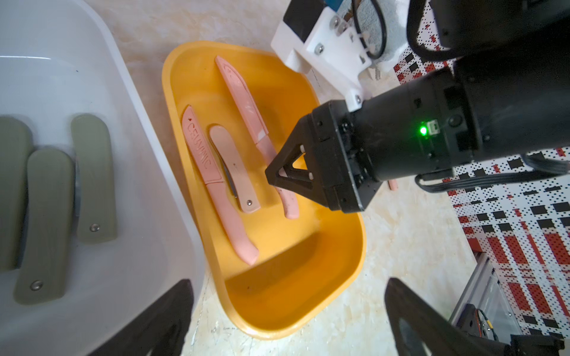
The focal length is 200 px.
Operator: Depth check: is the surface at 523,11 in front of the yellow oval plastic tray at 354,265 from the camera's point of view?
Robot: Yes.
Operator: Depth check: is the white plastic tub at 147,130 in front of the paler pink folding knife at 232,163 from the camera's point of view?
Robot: Yes.
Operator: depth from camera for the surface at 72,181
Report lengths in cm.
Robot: Approximately 15.1cm.
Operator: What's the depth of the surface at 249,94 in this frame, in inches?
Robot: Approximately 8.5in.
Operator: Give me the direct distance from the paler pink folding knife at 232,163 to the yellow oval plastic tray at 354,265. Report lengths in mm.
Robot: Approximately 165mm.
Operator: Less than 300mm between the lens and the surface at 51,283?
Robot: Yes.
